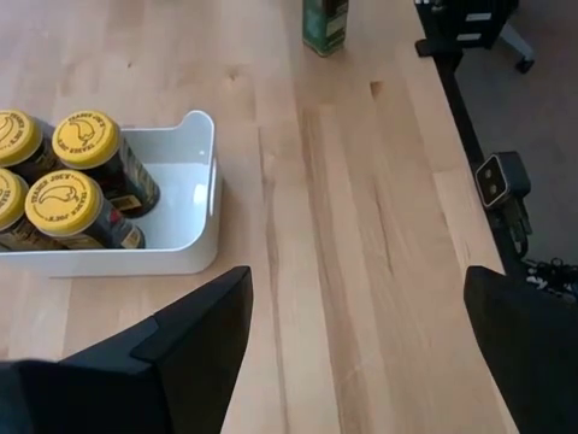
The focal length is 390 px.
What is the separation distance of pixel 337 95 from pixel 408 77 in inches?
3.79

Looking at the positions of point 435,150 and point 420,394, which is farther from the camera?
point 435,150

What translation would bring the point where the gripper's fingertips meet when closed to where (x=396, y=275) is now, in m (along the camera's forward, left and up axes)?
(0.266, -0.087, -0.037)

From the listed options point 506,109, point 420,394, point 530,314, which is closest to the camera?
point 530,314

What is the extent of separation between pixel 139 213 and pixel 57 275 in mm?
91

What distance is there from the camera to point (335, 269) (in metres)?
0.380

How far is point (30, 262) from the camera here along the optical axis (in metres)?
0.334

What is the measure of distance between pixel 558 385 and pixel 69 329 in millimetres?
395

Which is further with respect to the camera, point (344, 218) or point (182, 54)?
point (182, 54)

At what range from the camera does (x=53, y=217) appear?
0.290 meters

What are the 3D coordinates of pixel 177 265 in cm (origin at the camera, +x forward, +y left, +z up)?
(35.0, 9.6, -4.3)

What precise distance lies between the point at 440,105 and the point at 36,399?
19.50 inches

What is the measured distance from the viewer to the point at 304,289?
37.3 centimetres

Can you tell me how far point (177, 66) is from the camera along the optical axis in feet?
1.641

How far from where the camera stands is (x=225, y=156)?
441mm

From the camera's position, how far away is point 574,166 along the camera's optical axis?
1348 millimetres

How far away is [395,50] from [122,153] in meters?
0.364

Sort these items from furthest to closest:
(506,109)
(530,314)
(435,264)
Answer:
(506,109) > (435,264) > (530,314)

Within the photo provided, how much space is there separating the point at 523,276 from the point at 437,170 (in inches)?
5.56

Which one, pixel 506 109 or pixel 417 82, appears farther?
pixel 506 109

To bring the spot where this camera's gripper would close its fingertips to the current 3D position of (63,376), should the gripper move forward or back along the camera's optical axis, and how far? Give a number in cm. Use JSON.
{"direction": "back", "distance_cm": 6.6}

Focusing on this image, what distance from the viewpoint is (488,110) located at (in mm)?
1466

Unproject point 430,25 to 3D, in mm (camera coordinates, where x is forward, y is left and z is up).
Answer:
(521, -195, 262)

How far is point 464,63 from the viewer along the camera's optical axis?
157.0 cm

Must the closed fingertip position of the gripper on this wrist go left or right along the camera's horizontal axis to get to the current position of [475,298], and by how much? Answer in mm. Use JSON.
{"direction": "right", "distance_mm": 29}

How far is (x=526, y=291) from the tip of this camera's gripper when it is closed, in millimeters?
43

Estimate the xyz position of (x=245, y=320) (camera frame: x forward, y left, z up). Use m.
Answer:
(0.100, 0.011, -0.026)
